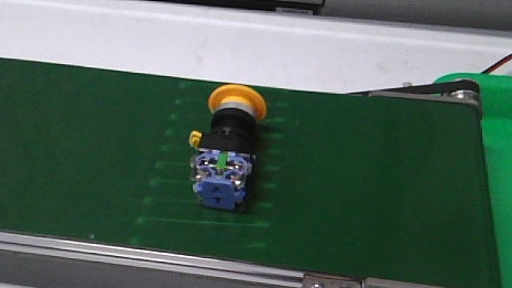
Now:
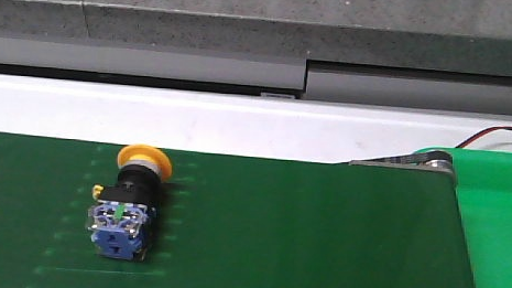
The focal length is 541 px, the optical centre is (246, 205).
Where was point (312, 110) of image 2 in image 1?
[331, 28]
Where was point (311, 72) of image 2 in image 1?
out of view
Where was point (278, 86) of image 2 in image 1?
[294, 0]
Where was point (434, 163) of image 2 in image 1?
[460, 94]
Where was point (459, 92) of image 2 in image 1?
[491, 8]
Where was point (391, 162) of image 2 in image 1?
[414, 93]
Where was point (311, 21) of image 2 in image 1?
out of view
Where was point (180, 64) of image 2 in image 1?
out of view
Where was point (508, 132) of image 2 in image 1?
out of view
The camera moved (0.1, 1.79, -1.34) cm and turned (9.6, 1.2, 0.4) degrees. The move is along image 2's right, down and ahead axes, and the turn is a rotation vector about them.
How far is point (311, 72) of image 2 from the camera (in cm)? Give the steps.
Same point in image 1: out of view, so can't triangulate
Estimated depth ~ 57.4 cm
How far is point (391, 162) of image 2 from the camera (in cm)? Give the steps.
Same point in image 1: (414, 93)
Lens distortion: small
Corrected for the turn = (414, 93) rotated by (-9.6, -1.2, -0.4) degrees = (398, 185)
Shift in y = 185 - 162 = 23 px
Pixels from centre = 185 - 205 = -20 px
Depth = (focal length * move down - pixels from centre * move ahead) / shift = (541 * 1.79 - (-20) * (-1.34)) / 23 = (968.39 - 26.8) / 23 = 941.59 / 23 = 40.9 cm
